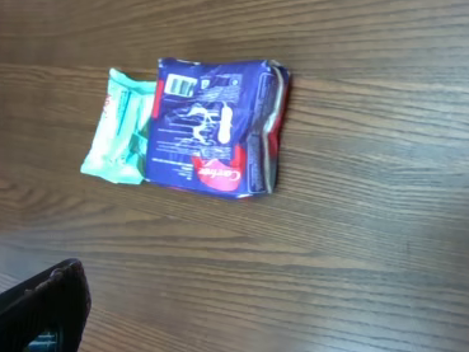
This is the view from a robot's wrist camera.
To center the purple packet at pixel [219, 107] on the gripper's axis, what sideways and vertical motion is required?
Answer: Left: 6.1 centimeters and down: 6.3 centimeters.
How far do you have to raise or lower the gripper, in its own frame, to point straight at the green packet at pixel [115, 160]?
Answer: Down: 14.3 centimeters.
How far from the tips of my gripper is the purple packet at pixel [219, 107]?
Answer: ~28.9 centimeters.
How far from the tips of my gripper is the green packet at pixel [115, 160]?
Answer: ~39.8 centimeters.
